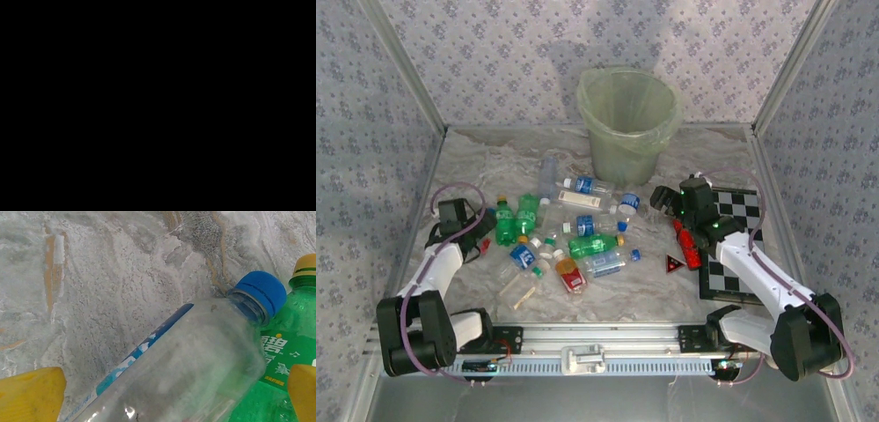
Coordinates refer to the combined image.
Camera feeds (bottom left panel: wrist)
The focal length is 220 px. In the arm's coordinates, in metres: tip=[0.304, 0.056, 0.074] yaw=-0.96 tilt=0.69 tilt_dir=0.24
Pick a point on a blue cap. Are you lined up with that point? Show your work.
Blue cap: at (262, 293)
Spot straight below the gripper: (170, 375)
Gap right in the picture ≈ 0.059 m
Gap up in the picture ≈ 0.043 m
Picture right, in the arm's axes = (cos(yaw), sin(yaw)) = (cos(-0.96), sin(-0.96)) = (0.574, -0.819)
Picture up, in the arm's axes = (-sin(yaw), cos(yaw)) = (0.819, 0.574)
Move = gap right · picture right + gap up · picture up = 0.059 · (0.574, -0.819) + 0.043 · (0.819, 0.574) = (0.069, -0.024) m
Goal = tip + move = (0.304, 0.056) + (0.069, -0.024) = (0.373, 0.032) m
Length of the move = √(0.069² + (-0.024)²) = 0.073 m
Lined up (within 0.02 m)? 0.073 ≥ 0.02, so no
